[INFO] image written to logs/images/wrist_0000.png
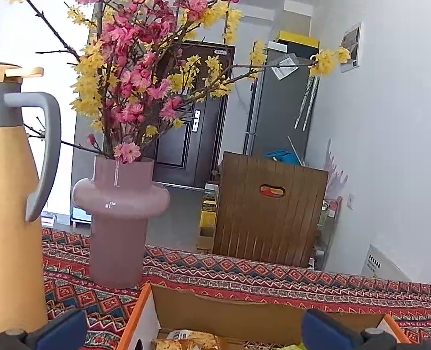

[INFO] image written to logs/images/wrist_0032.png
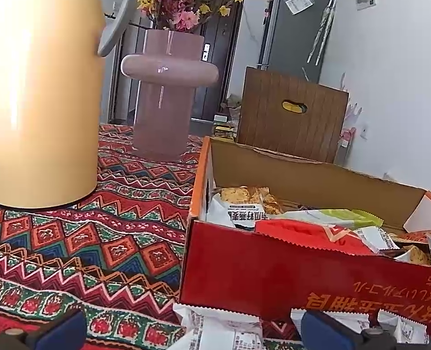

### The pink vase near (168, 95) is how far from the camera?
489 mm, roughly.

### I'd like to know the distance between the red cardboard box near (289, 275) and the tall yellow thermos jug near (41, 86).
It comes to 264 mm.

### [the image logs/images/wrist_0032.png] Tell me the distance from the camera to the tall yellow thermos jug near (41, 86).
Maybe 276 mm.

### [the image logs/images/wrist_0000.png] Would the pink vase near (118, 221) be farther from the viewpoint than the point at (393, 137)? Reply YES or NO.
NO.

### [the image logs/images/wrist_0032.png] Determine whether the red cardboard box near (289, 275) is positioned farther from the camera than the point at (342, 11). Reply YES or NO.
NO.

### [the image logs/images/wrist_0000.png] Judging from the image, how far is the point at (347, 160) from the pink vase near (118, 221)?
That's roughly 1913 mm.

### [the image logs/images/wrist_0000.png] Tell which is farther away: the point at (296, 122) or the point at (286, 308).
The point at (296, 122), by depth.

